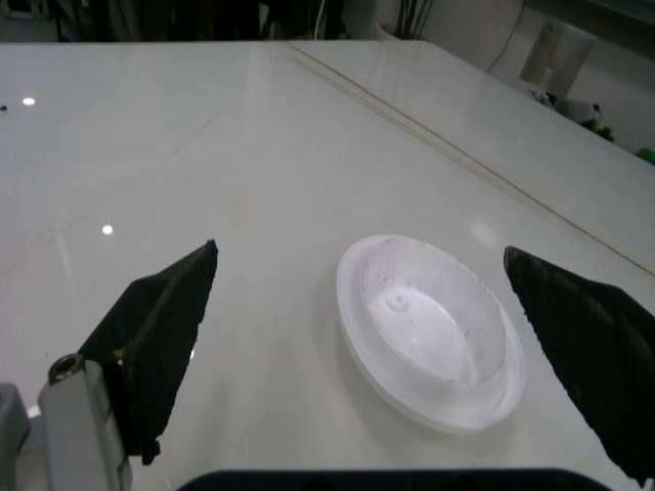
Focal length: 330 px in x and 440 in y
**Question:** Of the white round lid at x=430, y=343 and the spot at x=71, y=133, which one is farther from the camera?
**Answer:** the spot at x=71, y=133

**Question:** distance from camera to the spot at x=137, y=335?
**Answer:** 2.9 inches

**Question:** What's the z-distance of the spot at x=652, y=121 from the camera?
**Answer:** 65.4 inches

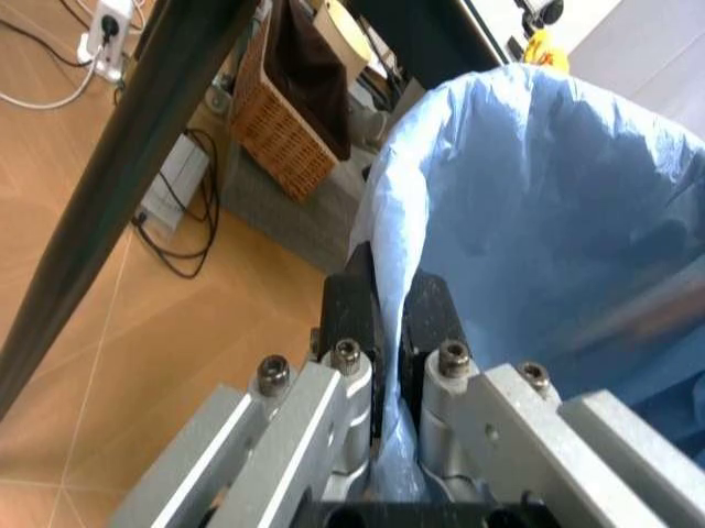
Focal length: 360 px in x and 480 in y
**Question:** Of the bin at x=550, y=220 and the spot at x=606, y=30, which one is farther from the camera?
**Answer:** the spot at x=606, y=30

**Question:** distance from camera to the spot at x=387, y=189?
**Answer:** 4.4 inches

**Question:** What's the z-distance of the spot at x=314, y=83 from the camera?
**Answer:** 53.6 inches

